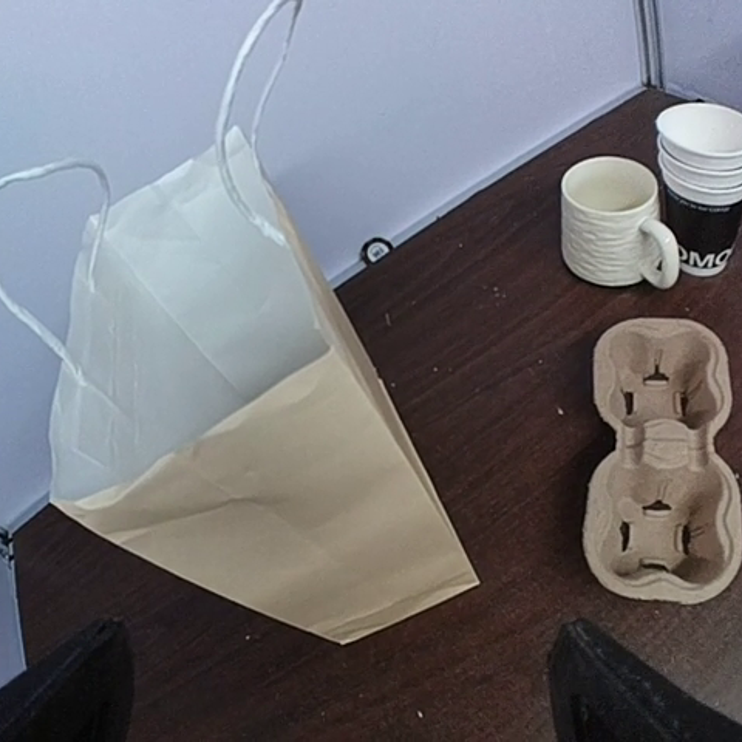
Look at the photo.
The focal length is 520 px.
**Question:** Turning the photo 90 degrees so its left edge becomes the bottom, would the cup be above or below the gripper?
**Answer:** Above.

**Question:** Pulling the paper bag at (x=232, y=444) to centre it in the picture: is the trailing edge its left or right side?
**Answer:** Left.

